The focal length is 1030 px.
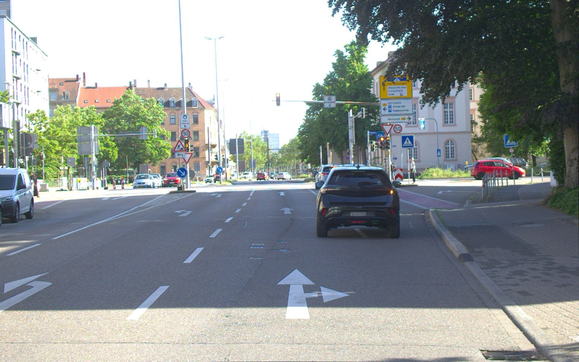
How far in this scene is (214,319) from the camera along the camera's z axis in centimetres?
1057

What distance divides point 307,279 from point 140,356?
19.3 ft

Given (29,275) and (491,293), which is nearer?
(491,293)

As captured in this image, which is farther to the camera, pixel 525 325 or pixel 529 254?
pixel 529 254

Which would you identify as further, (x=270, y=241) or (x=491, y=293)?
(x=270, y=241)

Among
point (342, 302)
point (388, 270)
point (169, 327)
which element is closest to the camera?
point (169, 327)

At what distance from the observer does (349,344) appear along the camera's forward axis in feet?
29.4

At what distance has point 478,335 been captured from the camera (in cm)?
964

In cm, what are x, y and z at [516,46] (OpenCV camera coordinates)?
(660, -374, 2983)

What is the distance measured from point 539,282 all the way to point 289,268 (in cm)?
386

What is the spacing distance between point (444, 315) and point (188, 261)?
6588 mm

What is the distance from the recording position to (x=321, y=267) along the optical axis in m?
15.7

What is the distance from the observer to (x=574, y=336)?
30.5ft

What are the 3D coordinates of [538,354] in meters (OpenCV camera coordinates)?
(2.15, 1.50, 8.85)

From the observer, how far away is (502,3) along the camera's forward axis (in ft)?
105

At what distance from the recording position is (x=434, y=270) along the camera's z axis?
15.2 m

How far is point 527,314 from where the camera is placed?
1097cm

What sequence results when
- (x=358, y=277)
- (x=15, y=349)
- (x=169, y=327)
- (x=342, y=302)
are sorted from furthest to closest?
1. (x=358, y=277)
2. (x=342, y=302)
3. (x=169, y=327)
4. (x=15, y=349)

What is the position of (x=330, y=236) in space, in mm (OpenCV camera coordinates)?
(880, 1216, 21430)

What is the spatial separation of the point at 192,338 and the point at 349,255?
853 centimetres

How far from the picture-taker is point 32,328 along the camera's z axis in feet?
32.5

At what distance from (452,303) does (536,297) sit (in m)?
1.05

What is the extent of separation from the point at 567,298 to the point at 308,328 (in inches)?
139
